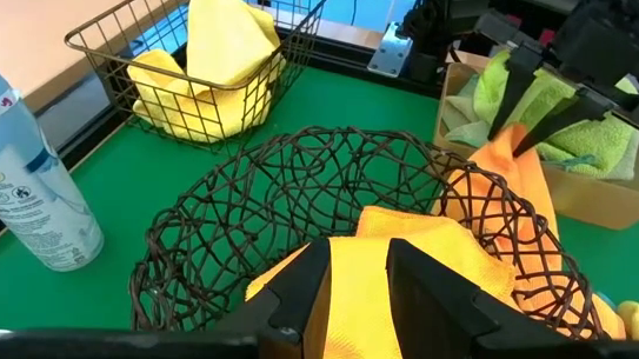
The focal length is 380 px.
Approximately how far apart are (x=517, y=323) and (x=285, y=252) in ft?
1.088

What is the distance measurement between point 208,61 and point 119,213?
23.8 cm

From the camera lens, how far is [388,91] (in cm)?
60.4

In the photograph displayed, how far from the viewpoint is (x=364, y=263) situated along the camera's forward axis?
238mm

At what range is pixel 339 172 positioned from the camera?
0.391m

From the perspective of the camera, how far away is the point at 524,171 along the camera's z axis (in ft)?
1.206

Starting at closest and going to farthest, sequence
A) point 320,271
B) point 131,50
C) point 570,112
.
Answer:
point 320,271 → point 570,112 → point 131,50

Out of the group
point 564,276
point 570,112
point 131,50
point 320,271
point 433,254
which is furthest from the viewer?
point 131,50

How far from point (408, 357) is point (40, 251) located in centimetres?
35.8

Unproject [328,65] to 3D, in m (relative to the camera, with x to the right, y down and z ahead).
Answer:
(0.015, -0.187, 0.632)

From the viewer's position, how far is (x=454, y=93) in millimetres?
573

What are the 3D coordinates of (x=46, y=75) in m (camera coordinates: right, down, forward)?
(-0.393, -0.149, 0.540)

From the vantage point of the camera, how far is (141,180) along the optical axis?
17.34 inches

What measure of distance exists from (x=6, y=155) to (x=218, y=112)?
0.218 meters

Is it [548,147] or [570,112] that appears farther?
[548,147]

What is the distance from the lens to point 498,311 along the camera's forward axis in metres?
0.065

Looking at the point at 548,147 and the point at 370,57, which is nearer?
the point at 548,147

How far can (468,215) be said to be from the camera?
361mm

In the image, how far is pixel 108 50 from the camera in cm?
61.0

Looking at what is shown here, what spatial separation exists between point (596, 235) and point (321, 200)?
318mm

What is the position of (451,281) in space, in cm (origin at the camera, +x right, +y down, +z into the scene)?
(2.7, 2.1, 7.7)

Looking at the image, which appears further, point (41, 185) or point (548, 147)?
point (548, 147)

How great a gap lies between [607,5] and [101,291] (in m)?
0.498
